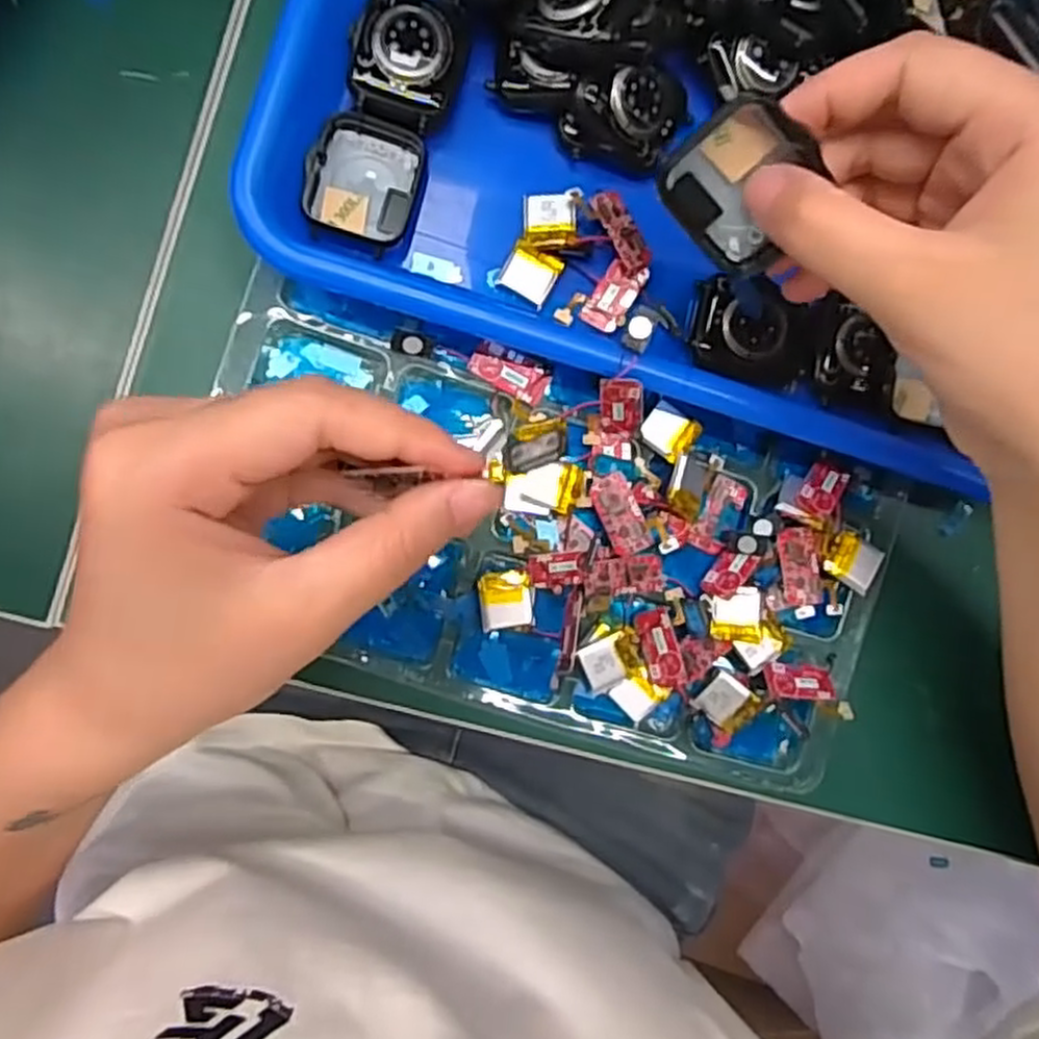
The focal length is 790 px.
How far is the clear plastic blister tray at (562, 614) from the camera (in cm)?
29.1
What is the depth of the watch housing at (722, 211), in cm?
21.4
